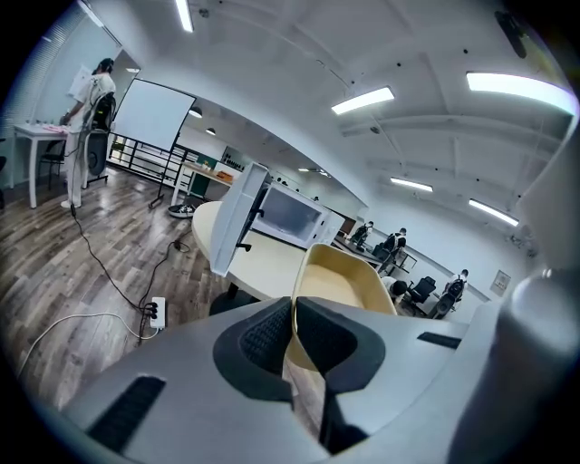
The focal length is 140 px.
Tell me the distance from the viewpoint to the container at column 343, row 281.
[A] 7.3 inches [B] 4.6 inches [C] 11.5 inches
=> A
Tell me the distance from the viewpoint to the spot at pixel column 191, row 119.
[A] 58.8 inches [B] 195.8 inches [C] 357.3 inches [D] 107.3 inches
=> D
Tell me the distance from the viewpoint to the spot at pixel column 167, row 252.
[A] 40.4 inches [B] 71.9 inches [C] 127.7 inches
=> A
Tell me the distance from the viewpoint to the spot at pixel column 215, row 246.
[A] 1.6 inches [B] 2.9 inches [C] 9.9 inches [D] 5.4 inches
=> C
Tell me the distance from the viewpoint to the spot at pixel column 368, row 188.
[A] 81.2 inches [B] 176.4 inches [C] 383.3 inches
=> B
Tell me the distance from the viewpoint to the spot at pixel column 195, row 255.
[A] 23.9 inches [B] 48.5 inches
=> B
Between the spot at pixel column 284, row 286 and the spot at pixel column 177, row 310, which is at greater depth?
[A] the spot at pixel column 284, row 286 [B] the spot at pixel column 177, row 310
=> B
